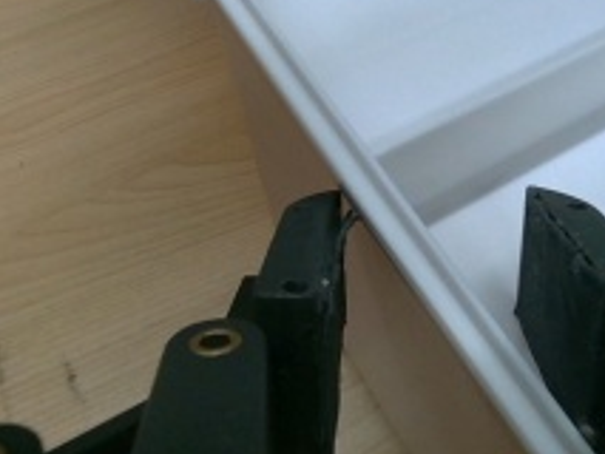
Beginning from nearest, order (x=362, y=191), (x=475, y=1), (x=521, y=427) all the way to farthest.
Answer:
(x=521, y=427), (x=362, y=191), (x=475, y=1)

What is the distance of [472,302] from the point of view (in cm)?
7.8

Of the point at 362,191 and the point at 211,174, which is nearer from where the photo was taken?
the point at 362,191

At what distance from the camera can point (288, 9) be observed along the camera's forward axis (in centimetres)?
19.0

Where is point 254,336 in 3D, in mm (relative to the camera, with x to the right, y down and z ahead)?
(-5, 12, 70)

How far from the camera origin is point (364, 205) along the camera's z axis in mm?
91

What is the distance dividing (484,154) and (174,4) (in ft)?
0.620

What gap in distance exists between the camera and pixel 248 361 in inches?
2.61

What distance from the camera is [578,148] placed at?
0.574 ft

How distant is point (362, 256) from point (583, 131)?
0.103 metres

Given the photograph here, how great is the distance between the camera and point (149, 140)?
259mm

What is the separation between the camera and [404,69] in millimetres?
180

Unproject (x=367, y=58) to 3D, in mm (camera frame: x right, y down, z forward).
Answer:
(20, -51, 182)

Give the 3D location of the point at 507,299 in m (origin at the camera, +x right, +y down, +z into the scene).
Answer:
(0.054, 0.019, 0.157)

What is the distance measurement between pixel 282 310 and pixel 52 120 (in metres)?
0.224

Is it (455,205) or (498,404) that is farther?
(455,205)

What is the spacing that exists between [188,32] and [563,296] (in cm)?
24.2

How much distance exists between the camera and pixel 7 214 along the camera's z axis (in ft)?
0.809

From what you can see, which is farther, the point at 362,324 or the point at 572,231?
the point at 362,324

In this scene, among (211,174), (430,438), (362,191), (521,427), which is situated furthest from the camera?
(211,174)

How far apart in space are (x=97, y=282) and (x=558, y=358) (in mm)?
180

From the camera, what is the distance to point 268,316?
75 millimetres

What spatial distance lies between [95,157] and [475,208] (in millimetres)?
159
